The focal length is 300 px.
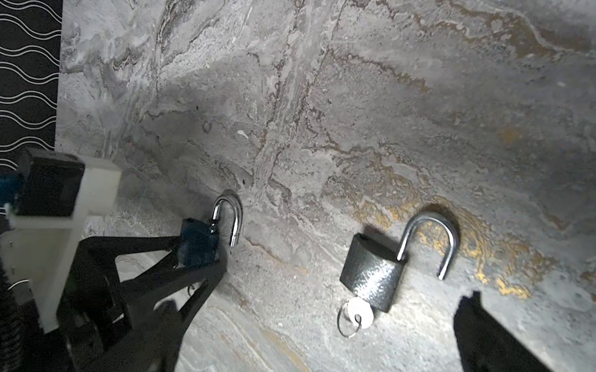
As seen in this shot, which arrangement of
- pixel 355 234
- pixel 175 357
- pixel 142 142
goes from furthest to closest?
pixel 142 142 > pixel 355 234 > pixel 175 357

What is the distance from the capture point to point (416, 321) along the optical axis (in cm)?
16.9

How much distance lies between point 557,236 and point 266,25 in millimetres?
221

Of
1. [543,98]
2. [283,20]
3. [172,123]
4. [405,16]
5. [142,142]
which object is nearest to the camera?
[543,98]

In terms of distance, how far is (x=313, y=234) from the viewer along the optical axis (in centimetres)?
21.0

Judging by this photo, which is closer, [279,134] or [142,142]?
[279,134]

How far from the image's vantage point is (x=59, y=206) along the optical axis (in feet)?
0.581

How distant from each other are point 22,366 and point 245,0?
263 millimetres

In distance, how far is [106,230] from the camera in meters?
0.431

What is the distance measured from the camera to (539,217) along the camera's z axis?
12.9 cm

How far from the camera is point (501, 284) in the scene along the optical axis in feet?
0.462

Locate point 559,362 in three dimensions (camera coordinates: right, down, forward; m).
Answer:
(0.111, 0.069, 0.130)

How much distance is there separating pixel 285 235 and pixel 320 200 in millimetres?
40

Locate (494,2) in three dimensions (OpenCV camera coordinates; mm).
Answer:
(95, -84, 130)

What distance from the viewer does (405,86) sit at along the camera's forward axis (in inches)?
6.37

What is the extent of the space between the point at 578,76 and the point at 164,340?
177 millimetres

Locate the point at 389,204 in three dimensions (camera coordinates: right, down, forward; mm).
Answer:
(53, 9, 174)

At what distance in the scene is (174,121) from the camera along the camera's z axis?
1.042ft

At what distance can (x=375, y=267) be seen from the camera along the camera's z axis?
0.552 ft

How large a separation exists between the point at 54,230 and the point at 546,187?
0.248m

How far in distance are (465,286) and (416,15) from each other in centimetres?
13.6

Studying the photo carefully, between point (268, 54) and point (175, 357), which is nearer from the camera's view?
point (175, 357)

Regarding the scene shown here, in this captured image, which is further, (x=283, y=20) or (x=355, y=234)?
(x=283, y=20)
